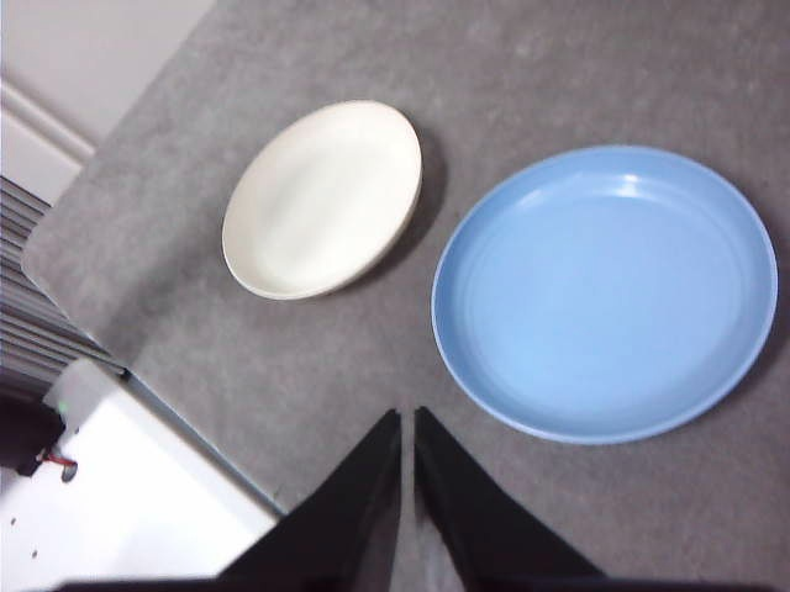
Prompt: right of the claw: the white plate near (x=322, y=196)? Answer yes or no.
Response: no

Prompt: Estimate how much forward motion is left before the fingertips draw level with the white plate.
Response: 401 mm

